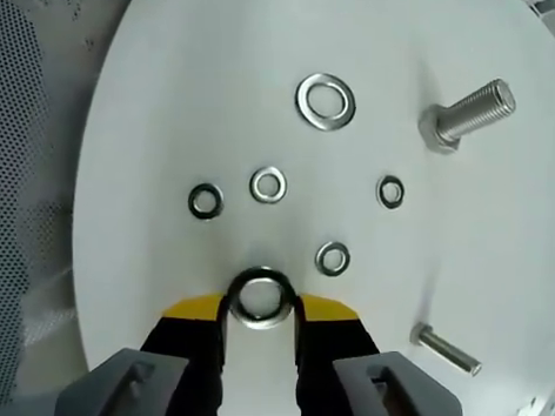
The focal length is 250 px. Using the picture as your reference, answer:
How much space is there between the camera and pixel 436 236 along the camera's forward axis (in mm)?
136

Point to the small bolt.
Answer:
(446, 347)

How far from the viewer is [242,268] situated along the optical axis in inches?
5.01

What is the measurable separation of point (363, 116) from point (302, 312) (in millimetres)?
110

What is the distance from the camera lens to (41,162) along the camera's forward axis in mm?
110

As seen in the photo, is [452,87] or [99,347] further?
[452,87]

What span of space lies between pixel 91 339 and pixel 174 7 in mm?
248

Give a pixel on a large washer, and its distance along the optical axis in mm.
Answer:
(263, 297), 127 mm

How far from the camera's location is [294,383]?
5.04 inches

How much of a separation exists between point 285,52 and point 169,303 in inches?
6.45

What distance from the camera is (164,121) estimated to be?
126 millimetres

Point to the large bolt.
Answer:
(469, 116)

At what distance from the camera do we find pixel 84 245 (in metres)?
0.121

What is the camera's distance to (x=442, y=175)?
137mm

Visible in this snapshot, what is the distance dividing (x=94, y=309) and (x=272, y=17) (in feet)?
0.750

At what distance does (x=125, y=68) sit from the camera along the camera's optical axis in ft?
0.407

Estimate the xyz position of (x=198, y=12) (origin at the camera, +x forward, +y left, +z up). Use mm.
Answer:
(128, 52, 136)

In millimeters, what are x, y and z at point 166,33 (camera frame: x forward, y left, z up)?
(127, 73, 118)
